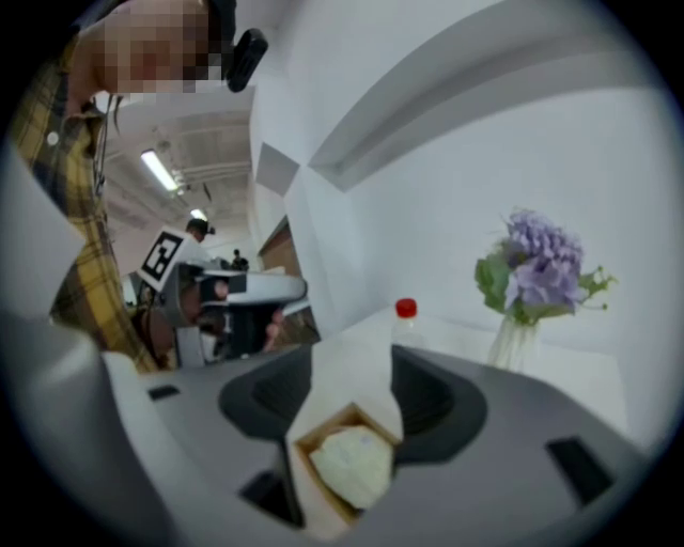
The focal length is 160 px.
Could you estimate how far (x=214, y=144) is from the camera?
1806mm

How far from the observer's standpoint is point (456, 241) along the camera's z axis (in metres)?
0.407

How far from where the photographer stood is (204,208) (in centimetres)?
368.4

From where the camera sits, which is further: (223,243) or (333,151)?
(223,243)

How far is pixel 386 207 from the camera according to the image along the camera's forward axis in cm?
59.3

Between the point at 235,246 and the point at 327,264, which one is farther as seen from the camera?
the point at 235,246

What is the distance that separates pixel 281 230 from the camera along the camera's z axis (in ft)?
6.692

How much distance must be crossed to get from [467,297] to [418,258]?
207 millimetres

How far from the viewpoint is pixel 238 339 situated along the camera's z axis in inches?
6.45

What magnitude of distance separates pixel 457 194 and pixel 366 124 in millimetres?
404

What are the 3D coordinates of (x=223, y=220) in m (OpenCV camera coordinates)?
(-4.313, -1.723, 4.853)

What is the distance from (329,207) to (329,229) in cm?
10.6

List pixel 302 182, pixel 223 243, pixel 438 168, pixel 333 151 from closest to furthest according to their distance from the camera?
pixel 438 168
pixel 333 151
pixel 302 182
pixel 223 243

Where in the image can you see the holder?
[305, 442]

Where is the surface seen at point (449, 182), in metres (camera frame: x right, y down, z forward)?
(0.297, -0.245, 0.375)

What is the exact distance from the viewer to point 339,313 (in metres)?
0.768

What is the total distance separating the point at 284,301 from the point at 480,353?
46.7 cm

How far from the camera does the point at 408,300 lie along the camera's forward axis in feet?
0.746
